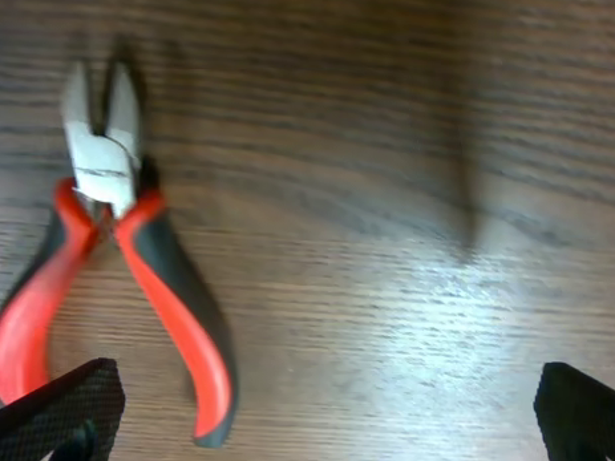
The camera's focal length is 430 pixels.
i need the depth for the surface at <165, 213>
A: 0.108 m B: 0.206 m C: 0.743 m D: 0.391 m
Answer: A
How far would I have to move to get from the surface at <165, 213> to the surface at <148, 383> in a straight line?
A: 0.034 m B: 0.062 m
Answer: B
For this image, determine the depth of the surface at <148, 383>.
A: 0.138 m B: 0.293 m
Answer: A
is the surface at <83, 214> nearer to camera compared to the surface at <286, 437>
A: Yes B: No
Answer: A
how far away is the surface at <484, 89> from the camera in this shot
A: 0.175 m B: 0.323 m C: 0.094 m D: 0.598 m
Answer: C
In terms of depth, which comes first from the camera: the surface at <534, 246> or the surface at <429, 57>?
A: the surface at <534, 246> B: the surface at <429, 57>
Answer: B
